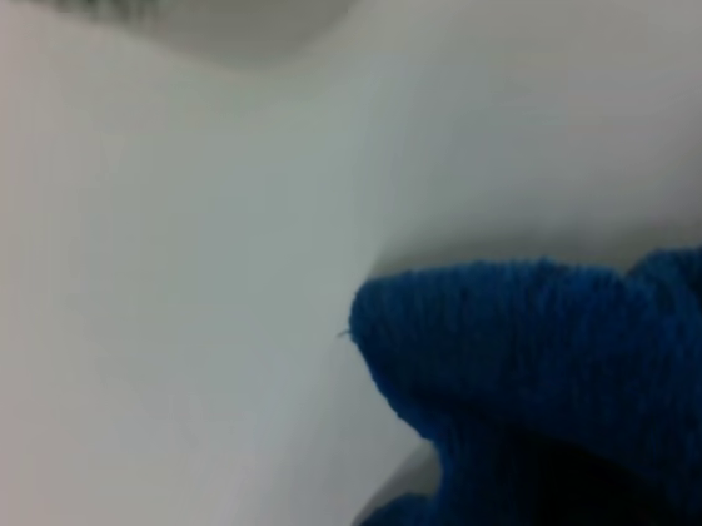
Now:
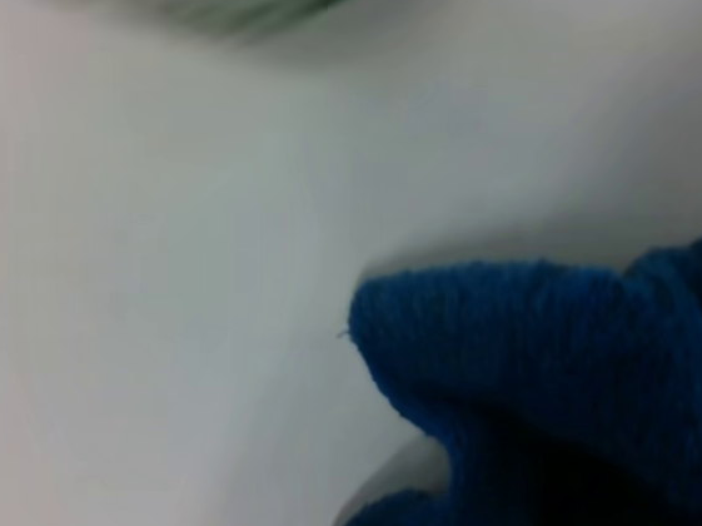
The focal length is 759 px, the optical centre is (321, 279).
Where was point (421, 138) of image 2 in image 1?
[370, 140]
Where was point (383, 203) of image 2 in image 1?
[332, 200]
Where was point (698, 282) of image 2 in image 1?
moved
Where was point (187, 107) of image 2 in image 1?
[156, 101]
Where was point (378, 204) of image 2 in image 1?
[327, 201]
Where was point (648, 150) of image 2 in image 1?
[587, 162]
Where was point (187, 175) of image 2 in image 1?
[152, 165]
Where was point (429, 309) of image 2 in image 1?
moved
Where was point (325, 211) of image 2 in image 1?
[278, 205]
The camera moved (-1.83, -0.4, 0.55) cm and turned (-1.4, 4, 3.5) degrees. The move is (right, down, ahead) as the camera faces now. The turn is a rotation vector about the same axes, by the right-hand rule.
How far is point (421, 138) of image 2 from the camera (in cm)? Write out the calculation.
Same point in image 1: (370, 140)
Lens distortion: small
Corrected for the turn = (370, 140) rotated by (1.4, -4, -3.5) degrees = (308, 120)
Parallax in x = 308 − 421 = -113 px
Pixels from centre = 308 − 321 = -13 px
Depth = (focal length × move right − pixels from centre × move ahead) ÷ parallax = (759 × (-1.83) − (-13) × 0.55) ÷ (-113) = (-1388.97 − (-7.15)) ÷ (-113) = -1381.82 ÷ (-113) = 12.2 cm
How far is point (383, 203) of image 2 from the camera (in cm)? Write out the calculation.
Same point in image 1: (332, 200)
Lens distortion: small
Corrected for the turn = (332, 200) rotated by (1.4, -4, -3.5) degrees = (274, 182)
Parallax in x = 274 − 383 = -109 px
Pixels from centre = 274 − 321 = -47 px
Depth = (focal length × move right − pixels from centre × move ahead) ÷ parallax = (759 × (-1.83) − (-47) × 0.55) ÷ (-109) = (-1388.97 − (-25.85)) ÷ (-109) = -1363.12 ÷ (-109) = 12.5 cm
